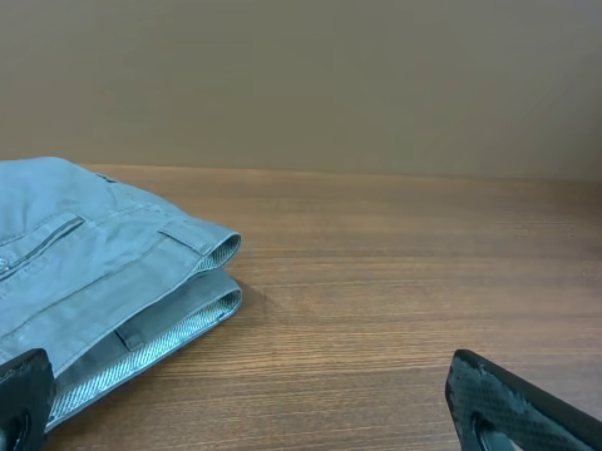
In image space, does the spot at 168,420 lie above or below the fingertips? Below
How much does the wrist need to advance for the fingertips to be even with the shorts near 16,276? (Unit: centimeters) ~16.4 cm
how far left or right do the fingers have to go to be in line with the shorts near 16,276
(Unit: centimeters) Left 16.4 cm
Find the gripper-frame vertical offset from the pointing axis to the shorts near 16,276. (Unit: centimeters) Down 8.1 cm
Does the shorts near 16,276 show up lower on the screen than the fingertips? No
